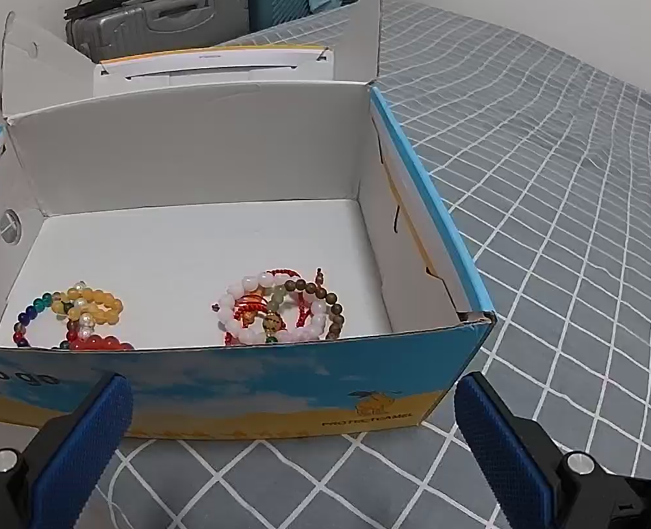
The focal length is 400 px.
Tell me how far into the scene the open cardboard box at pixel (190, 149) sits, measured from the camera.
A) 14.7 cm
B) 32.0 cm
B
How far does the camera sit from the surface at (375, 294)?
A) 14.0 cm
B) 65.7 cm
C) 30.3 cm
C
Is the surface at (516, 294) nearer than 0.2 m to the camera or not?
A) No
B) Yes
A
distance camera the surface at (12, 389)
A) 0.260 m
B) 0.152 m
B
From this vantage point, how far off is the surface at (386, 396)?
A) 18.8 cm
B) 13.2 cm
A
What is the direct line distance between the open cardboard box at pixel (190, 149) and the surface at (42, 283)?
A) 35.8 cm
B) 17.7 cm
B
